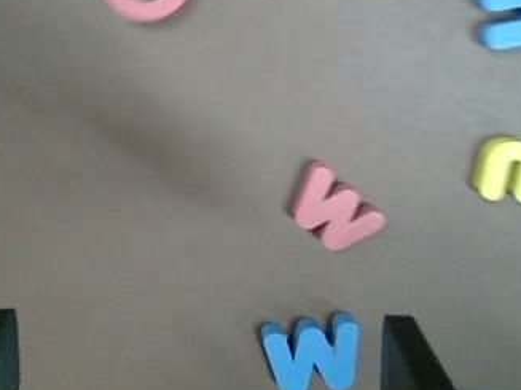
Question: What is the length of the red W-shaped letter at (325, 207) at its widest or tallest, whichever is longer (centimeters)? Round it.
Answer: It's about 3 centimeters long.

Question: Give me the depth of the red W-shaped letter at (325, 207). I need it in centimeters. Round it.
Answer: 24 centimeters from the camera.

